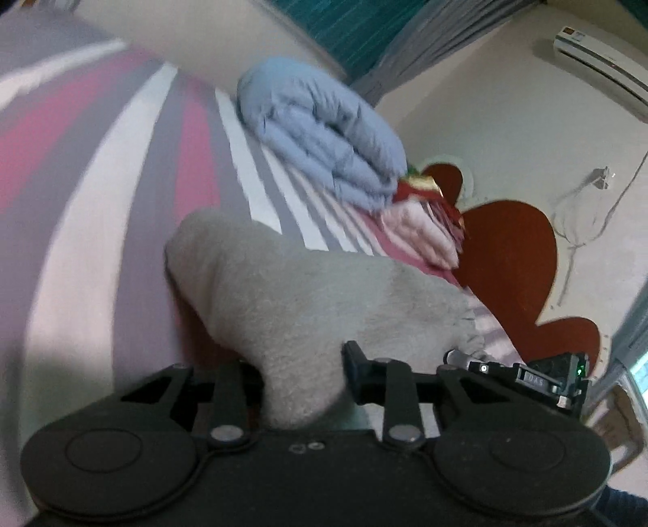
[request] How far does the camera sit from point (500, 225)? Answer in m.
[reply] about 1.20 m
[request] From where this photo was taken, how far away is point (401, 107)? Answer in m.
[reply] about 1.73 m
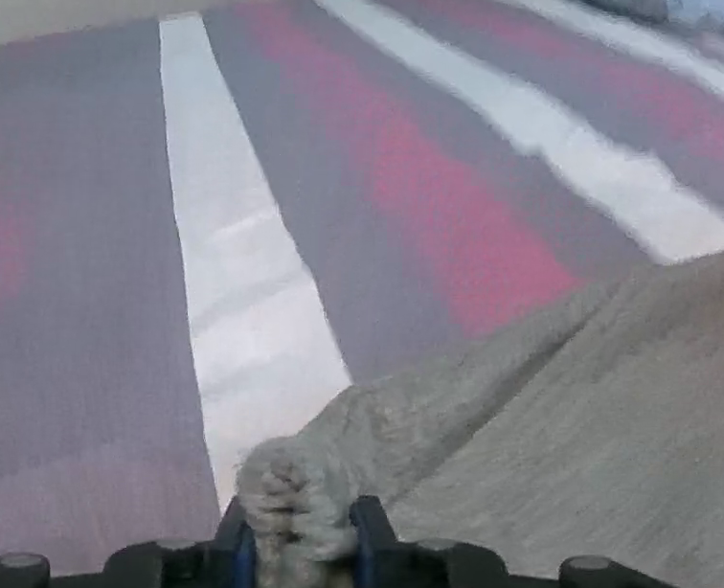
[request] How far does the camera sit from point (560, 48)? Answer in m.
[reply] about 0.59 m
[request] From where this photo was taken, how far away is point (410, 136)? Answer in m.
[reply] about 0.43 m
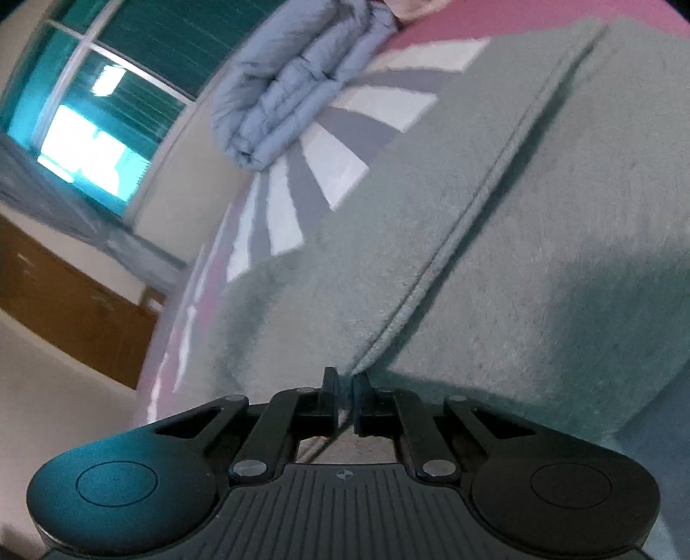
[request] How far does the camera sit from point (551, 169)? Answer in m.
[reply] about 0.12 m
[request] From where this photo was taken, how far away is point (324, 128)? Answer in m.
[reply] about 0.51 m
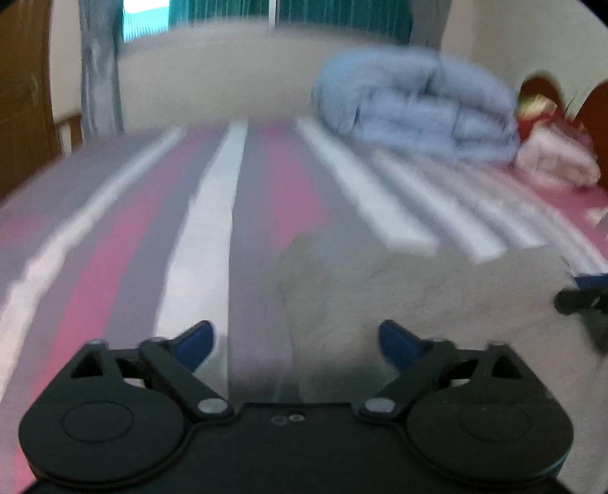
[request] How far does the camera sit from point (305, 385)? Answer in m.
[reply] about 0.14 m
[request] From where this photo was taken, how far away is point (509, 124)? Answer in m.
[reply] about 0.56 m
